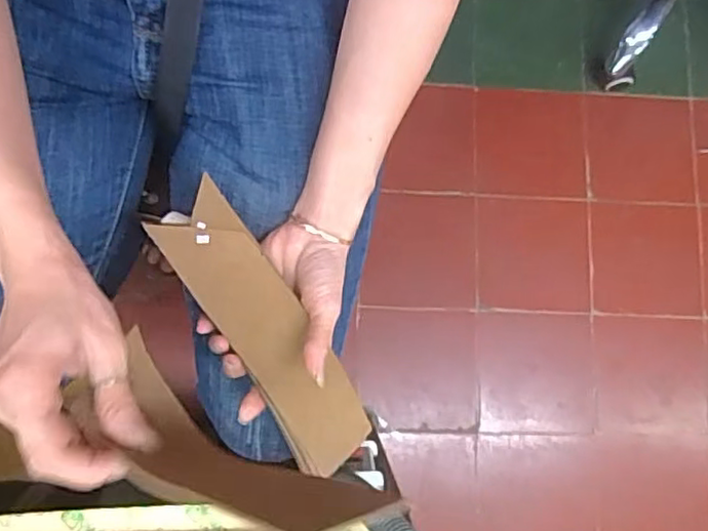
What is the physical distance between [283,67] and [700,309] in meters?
0.927

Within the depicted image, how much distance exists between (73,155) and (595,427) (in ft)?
3.013

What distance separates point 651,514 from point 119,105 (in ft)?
3.337

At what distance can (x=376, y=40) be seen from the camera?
0.432 meters

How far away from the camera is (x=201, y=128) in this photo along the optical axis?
0.493 metres

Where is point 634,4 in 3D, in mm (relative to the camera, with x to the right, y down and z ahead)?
(482, -448, 1118)

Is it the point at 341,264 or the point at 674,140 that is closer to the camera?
the point at 341,264

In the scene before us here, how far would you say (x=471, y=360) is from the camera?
1070mm

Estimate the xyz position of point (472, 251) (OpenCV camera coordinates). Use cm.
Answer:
(20.1, -2.4, 110.6)

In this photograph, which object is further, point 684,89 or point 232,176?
point 684,89

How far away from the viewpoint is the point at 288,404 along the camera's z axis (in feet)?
1.539

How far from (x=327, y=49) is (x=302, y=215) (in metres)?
0.125

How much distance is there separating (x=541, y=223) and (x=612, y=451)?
396mm

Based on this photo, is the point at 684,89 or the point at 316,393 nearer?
the point at 316,393

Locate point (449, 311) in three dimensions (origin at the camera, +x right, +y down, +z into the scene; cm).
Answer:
(16.0, 7.6, 108.6)

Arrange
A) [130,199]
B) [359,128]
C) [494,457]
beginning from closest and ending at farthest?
1. [359,128]
2. [130,199]
3. [494,457]

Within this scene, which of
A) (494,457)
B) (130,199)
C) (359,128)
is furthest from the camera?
(494,457)

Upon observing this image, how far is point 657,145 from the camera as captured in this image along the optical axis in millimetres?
1153

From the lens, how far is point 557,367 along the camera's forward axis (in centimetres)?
108.5

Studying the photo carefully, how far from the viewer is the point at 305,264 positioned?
1.556 feet

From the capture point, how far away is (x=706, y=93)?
1153mm

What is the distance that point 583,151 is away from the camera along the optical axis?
3.769 feet

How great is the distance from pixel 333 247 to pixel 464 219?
2.216ft
